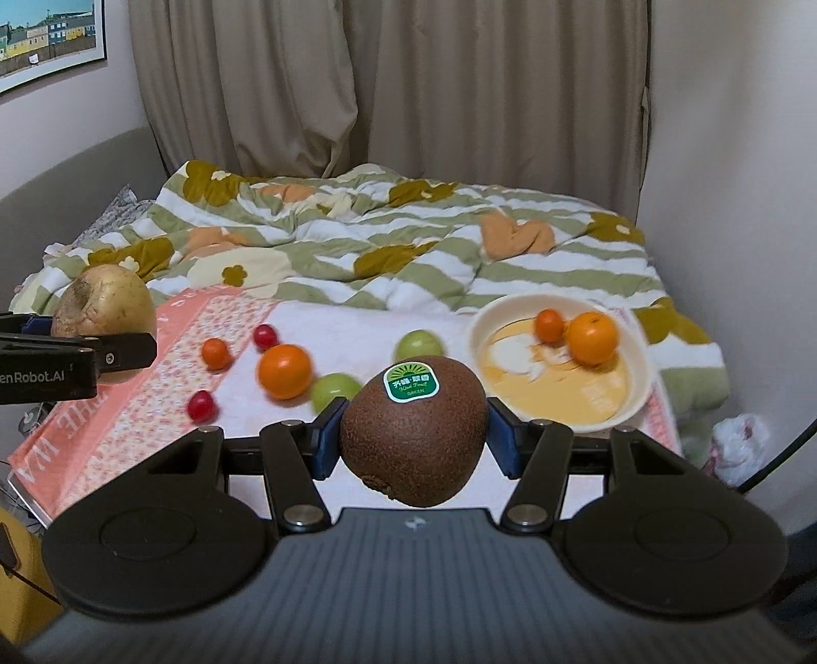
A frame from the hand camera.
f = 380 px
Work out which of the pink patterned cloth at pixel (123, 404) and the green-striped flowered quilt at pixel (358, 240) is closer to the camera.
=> the pink patterned cloth
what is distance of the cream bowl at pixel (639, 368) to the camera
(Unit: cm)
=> 34.6 centimetres
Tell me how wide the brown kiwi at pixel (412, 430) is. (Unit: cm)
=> 4.4 centimetres
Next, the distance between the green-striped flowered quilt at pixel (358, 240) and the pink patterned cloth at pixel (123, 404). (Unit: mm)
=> 718 millimetres
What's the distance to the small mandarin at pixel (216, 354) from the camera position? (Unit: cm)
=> 38.2 centimetres
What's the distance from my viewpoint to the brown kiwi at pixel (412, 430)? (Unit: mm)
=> 108 millimetres
